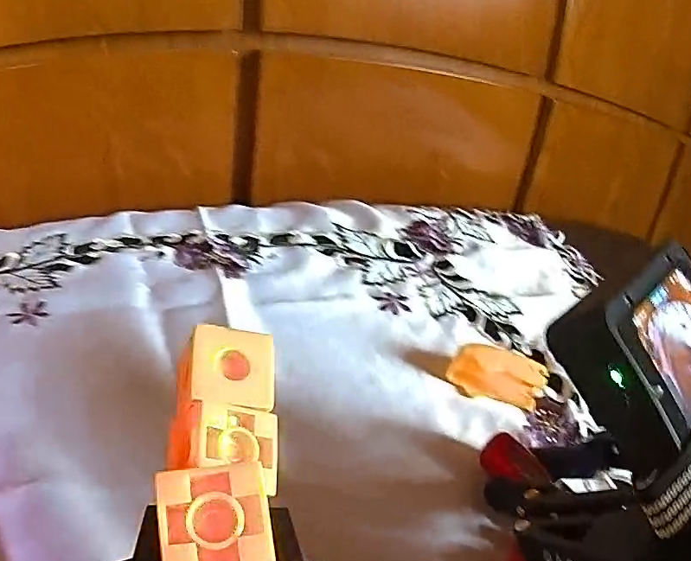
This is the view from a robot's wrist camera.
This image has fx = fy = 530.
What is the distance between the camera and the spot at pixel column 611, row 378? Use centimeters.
around 15.5 centimeters
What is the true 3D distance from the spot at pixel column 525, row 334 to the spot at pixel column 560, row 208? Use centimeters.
around 41.3 centimeters
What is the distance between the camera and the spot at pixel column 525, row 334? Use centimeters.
around 41.6 centimeters
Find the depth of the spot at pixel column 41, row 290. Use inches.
around 12.9 inches
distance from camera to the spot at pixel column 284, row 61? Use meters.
around 0.492 meters
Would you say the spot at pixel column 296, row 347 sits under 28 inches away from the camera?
yep
